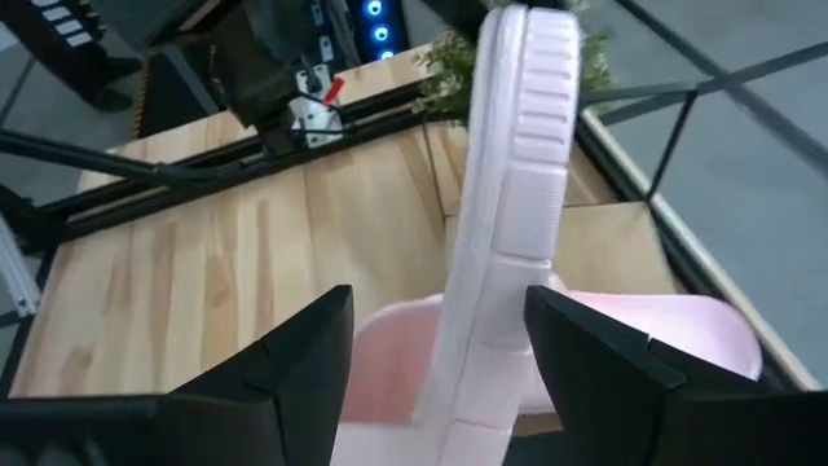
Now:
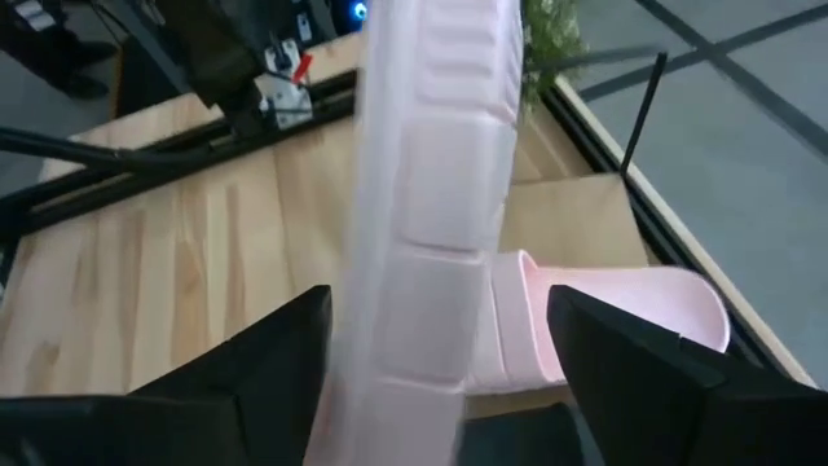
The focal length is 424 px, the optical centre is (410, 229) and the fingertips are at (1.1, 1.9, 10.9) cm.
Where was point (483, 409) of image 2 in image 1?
[522, 429]
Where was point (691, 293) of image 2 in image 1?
[722, 323]
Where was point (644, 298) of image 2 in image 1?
[674, 326]
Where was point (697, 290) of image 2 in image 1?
[728, 321]
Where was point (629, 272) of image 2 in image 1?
[656, 299]
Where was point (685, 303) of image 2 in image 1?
[715, 332]
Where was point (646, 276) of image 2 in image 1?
[673, 304]
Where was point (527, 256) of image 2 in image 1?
[558, 281]
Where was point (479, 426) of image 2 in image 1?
[512, 445]
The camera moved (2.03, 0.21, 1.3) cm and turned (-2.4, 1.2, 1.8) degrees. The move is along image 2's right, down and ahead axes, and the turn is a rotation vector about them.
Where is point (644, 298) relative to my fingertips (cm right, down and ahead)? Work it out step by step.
Same point in image 1: (674, 326)
Lens distortion: small
With the camera's turn undone = (674, 326) rotated by (2.4, -1.2, -1.8) degrees = (662, 298)
Parallax in x = 662 - 644 = 18 px
Pixels from centre = 662 - 410 = 252 px
Depth = (focal length * move right - pixels from centre * move ahead) / parallax = (424 * 2.03 - 252 * 1.3) / 18 = (860.72 - 327.6) / 18 = 533.12 / 18 = 29.6 cm
Right of the camera ≈ 16.5 cm
Down from the camera ≈ 4.8 cm
From the fingertips = (right, down, depth) - fingertips = (16.5, 4.8, 29.6) - (1.1, 1.9, 10.9) = (15.4, 2.9, 18.7) cm
Between the fingers? no
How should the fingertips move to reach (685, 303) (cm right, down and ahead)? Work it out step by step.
Same point in image 1: (715, 332)
Lens distortion: small, but the point shifts too little to triangulate reliably
Estimated depth ≈ 29.1 cm
Right of the camera ≈ 19.1 cm
Down from the camera ≈ 5.1 cm
From the fingertips = (right, down, depth) - fingertips = (19.1, 5.1, 29.1) - (1.1, 1.9, 10.9) = (18.0, 3.2, 18.2) cm
Between the fingers? no
